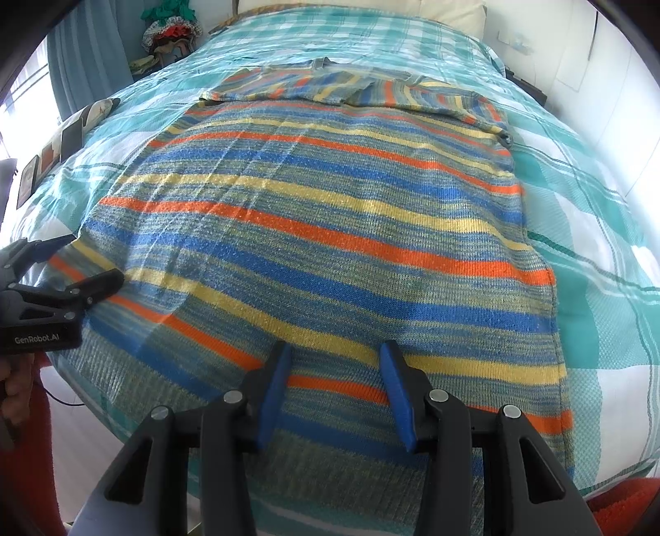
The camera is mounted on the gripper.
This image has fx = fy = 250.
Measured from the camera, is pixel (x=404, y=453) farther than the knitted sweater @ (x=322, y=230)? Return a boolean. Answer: false
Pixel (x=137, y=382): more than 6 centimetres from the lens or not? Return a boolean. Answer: true
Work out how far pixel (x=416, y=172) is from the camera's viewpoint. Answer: About 15.4 centimetres from the camera.
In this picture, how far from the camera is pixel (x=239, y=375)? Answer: Estimated at 9.6 centimetres.
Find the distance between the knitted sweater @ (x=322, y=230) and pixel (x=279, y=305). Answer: It's about 4.4 centimetres.
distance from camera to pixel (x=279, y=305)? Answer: About 11.1 centimetres from the camera.
